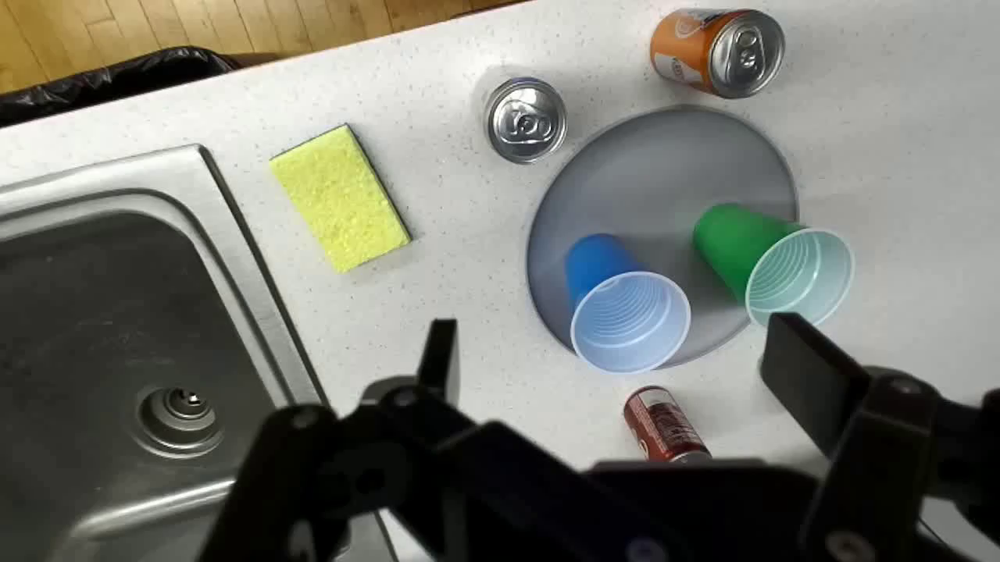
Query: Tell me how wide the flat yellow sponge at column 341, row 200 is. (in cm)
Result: I'd say 7.1cm.
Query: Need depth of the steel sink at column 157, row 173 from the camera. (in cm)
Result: The steel sink at column 157, row 173 sits about 45.5cm away.
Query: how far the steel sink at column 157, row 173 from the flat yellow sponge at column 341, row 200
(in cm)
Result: About 14.5cm, straight-line.
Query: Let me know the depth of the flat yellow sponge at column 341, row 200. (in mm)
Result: Depth: 467mm.
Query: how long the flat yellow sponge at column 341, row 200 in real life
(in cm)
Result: 10.8cm or so.
